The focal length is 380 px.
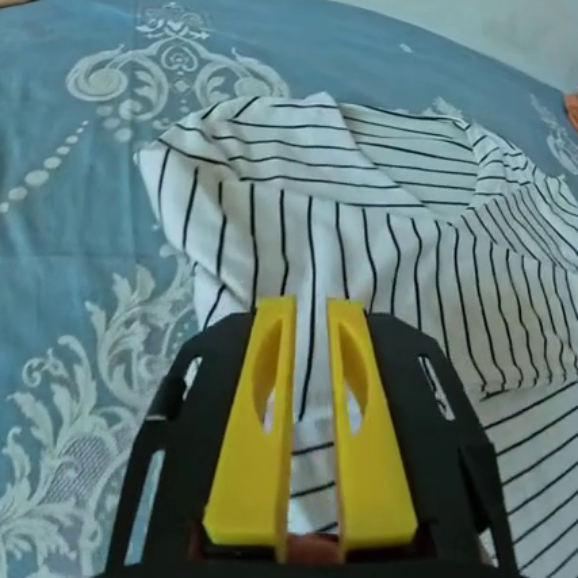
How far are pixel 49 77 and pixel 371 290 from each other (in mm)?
516

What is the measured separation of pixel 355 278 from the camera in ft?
1.240

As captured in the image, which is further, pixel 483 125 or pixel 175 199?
pixel 483 125

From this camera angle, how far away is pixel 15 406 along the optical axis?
9.93 inches

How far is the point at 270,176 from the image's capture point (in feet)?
1.415

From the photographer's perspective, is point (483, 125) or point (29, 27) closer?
point (29, 27)

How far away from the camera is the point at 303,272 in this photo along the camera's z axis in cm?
36.6

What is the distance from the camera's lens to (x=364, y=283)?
1.231 feet

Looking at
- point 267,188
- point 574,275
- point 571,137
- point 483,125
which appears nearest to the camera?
point 267,188

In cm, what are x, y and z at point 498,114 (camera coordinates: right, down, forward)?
(48.0, -41.5, 75.5)

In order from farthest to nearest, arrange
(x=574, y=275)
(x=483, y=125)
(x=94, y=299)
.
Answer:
(x=483, y=125), (x=574, y=275), (x=94, y=299)

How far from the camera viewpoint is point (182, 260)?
0.358 m

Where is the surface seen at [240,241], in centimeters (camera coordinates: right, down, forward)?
(-4.7, -4.6, 36.5)

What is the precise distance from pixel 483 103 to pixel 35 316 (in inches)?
36.41

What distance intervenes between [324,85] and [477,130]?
0.980 feet

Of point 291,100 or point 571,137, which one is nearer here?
point 291,100

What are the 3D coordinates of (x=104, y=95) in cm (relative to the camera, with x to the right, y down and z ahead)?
(-24.3, -25.6, 43.7)

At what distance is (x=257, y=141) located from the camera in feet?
1.511

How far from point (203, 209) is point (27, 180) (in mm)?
203

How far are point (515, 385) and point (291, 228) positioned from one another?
305 millimetres

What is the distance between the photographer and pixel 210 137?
43.4 cm

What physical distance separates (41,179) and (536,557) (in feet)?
2.200

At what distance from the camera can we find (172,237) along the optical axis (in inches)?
14.16
